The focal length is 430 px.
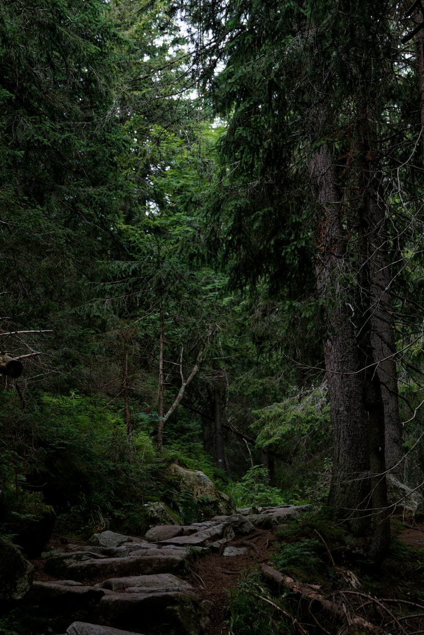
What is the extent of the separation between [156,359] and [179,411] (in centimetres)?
483

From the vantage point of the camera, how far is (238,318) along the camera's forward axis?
14.2 meters

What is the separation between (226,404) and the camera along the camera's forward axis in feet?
58.7

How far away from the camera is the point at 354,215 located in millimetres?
5793

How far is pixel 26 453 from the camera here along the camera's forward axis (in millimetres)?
5789

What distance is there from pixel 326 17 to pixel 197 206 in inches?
175

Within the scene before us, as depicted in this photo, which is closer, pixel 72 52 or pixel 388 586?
pixel 388 586

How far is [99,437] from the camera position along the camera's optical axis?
7621 millimetres

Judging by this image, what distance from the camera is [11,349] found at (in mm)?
5629

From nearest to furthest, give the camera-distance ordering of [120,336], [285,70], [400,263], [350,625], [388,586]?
1. [350,625]
2. [388,586]
3. [285,70]
4. [400,263]
5. [120,336]

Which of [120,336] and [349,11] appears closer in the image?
[349,11]

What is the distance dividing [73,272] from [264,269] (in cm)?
459

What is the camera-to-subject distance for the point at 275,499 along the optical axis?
40.0ft

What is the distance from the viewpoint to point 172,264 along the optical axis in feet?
36.5

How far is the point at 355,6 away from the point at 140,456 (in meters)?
7.92

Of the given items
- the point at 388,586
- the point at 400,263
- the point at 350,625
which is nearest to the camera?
the point at 350,625

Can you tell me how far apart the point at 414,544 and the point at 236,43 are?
8058mm

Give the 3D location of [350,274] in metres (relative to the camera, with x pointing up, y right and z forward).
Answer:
(0.53, 1.71, 5.26)

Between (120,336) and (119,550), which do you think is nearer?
(119,550)

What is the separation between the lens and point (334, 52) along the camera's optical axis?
529 cm

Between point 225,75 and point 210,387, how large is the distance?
11719 mm

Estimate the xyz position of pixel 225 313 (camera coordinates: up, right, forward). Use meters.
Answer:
(0.12, 0.39, 12.47)

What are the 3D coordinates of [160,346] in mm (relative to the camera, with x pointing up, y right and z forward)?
(-690, -1197, 10031)
